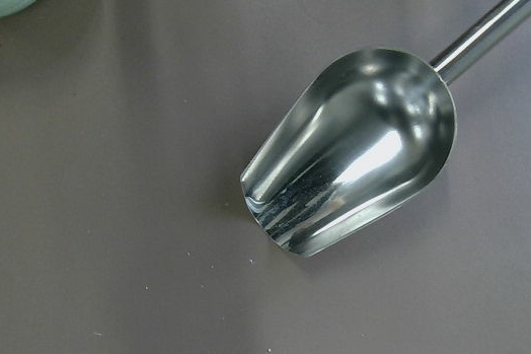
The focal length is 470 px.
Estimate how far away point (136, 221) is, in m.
0.326
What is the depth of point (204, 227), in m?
0.326
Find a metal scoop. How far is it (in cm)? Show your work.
Pixel: (363, 141)
Endpoints: (349, 54), (450, 150)
Size in the image = sqrt((450 - 349)^2 + (150 - 54)^2) = 139 px
Actual size ≈ 8.6 cm
Depth = focal length * actual size / size in the image = 470 * 8.6 / 139 = 29.1 cm
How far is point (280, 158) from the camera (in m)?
0.302
